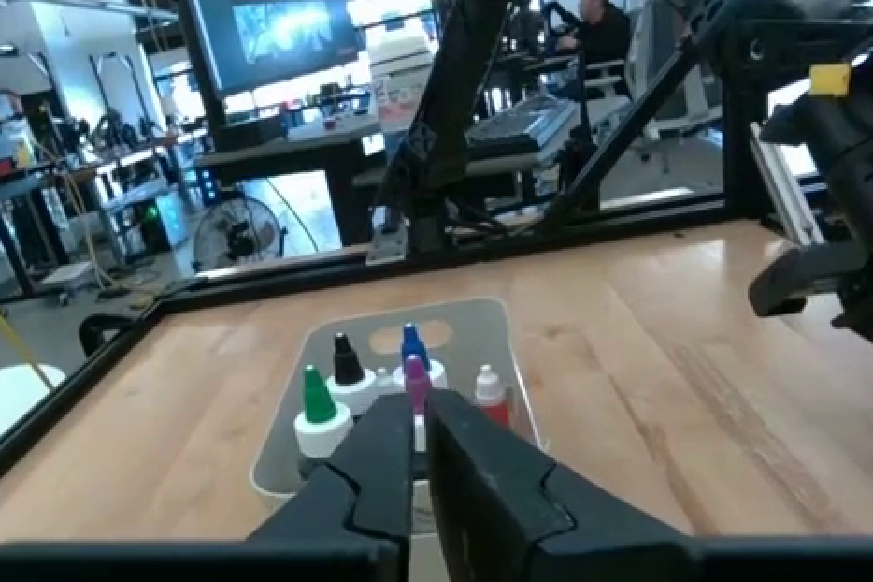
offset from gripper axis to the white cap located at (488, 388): right by 0.07 metres, down by 0.13 metres
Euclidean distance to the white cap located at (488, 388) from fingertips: 0.29 metres
